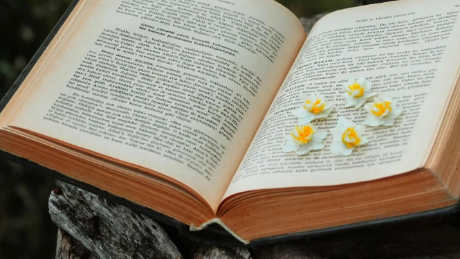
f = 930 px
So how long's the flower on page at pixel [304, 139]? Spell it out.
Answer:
Three centimetres.
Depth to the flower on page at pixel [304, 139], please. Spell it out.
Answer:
Sixty-nine centimetres.
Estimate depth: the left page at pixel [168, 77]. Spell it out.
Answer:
Seventy-six centimetres.
